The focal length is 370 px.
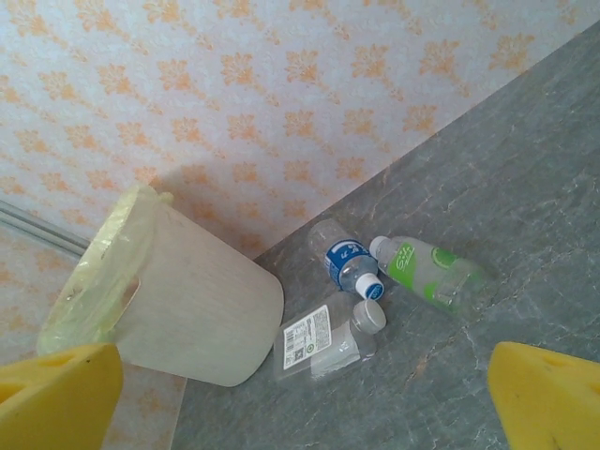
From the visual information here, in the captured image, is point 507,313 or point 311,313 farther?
point 311,313

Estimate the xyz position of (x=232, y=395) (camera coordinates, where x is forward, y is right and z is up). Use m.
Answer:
(0.624, -0.123, -0.297)

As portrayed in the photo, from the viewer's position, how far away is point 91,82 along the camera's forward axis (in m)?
0.552

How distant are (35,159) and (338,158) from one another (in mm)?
553

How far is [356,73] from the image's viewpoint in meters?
0.524

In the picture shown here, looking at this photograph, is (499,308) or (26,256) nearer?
(499,308)

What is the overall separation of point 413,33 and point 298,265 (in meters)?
0.413

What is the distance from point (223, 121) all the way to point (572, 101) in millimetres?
475

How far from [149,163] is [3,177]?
30.3 centimetres

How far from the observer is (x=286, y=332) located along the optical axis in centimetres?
51.5

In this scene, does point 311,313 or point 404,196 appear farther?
point 404,196

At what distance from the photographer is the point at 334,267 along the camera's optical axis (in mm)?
496

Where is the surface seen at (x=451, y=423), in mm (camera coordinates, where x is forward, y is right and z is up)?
(345, 140, -191)

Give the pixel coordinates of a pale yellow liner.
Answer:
(80, 282)

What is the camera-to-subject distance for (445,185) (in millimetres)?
506

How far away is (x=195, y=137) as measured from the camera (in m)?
0.615

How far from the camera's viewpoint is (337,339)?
437 mm

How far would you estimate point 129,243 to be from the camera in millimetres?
472
